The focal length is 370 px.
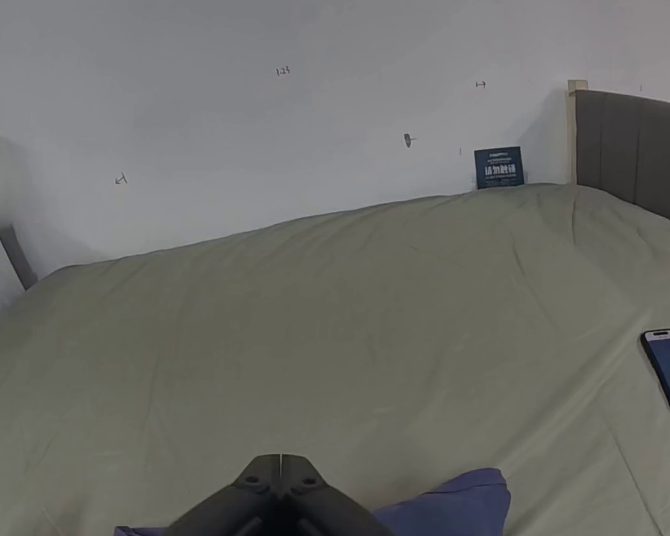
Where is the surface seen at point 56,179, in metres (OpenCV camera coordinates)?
(-1.038, -0.362, 1.113)

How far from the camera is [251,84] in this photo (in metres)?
1.043

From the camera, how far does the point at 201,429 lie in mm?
431

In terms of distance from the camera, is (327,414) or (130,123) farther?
(130,123)

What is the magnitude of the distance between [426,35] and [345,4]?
0.261 m

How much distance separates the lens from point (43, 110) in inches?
39.21

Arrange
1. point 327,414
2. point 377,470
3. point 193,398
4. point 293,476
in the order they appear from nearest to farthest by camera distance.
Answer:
1. point 293,476
2. point 377,470
3. point 327,414
4. point 193,398

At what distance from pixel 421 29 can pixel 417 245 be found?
0.713 m

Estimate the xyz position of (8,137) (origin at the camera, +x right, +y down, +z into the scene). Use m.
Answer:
(-1.252, -0.557, 1.011)

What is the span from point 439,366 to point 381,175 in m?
0.828

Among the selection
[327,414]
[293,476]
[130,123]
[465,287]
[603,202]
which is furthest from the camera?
[130,123]

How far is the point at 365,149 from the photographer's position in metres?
1.149

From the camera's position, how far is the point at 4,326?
812mm

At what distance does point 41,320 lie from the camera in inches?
31.39

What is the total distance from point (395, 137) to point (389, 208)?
244 mm

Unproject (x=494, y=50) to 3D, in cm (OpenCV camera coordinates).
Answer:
(53.1, -70.3, 101.5)

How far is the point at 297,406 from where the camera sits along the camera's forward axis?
0.451m

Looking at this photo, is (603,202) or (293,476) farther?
(603,202)

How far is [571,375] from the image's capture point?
0.416 m

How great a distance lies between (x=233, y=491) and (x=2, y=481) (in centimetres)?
59.4

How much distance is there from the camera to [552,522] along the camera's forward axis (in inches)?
10.27

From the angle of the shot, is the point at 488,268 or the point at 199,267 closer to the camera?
the point at 488,268

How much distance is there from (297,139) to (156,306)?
26.59 inches
